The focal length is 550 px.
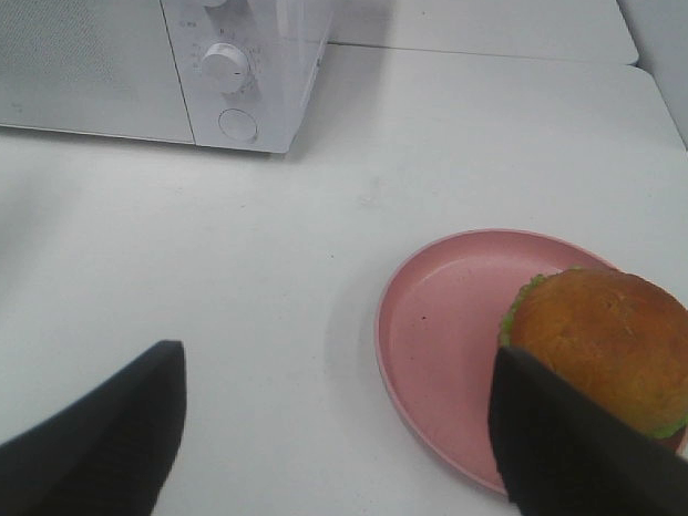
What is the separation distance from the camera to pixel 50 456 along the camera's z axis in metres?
0.073

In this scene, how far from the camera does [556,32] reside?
2.299 feet

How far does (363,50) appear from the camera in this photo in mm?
672

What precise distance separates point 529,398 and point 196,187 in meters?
0.450

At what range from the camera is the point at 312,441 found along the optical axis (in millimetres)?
351

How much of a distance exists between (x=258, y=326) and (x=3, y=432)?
17.0cm

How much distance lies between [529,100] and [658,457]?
1.908 ft

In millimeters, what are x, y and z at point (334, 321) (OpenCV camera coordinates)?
(-7, 47, 410)

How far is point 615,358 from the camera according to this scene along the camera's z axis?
11.04 inches

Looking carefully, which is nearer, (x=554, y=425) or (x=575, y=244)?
(x=554, y=425)

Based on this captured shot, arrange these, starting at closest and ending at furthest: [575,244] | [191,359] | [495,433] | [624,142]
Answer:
[495,433] → [191,359] → [575,244] → [624,142]

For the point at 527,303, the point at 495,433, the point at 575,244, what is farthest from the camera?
the point at 575,244

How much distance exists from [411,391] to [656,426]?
140mm

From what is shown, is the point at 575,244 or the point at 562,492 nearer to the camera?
the point at 562,492

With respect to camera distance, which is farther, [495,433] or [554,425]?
[495,433]

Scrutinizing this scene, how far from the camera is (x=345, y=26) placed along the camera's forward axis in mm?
714

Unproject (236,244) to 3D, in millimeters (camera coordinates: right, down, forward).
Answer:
(-90, -12, 462)

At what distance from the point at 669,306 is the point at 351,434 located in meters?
0.196

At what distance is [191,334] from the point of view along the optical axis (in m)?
0.402

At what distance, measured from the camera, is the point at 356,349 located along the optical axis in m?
0.394

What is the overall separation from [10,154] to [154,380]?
1.783ft

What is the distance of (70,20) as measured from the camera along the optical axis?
45.1cm

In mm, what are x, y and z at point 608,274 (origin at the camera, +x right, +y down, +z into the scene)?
(151, 9, 319)
